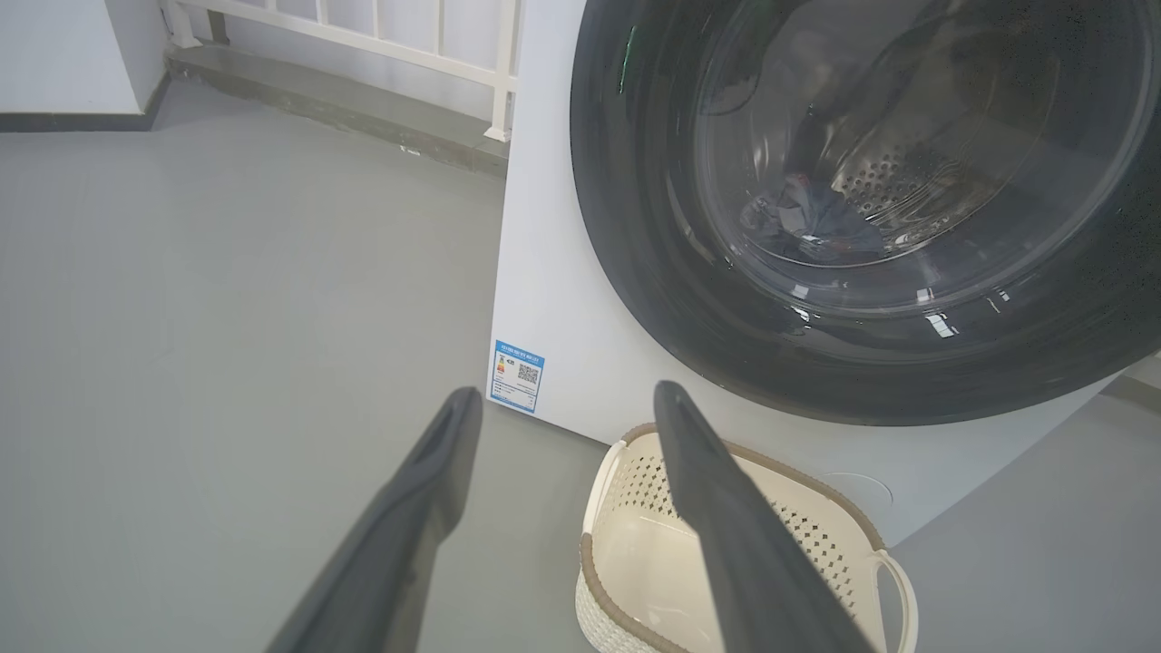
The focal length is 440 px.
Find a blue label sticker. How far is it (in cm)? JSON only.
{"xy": [517, 375], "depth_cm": 57.9}
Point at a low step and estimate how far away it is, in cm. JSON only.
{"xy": [351, 112], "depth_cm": 121.1}
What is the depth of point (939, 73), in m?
0.318
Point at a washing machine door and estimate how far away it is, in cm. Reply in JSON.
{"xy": [636, 273], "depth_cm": 41.1}
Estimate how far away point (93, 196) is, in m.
0.830
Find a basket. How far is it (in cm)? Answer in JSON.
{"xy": [636, 562], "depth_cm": 52.5}
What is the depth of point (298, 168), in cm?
108.9
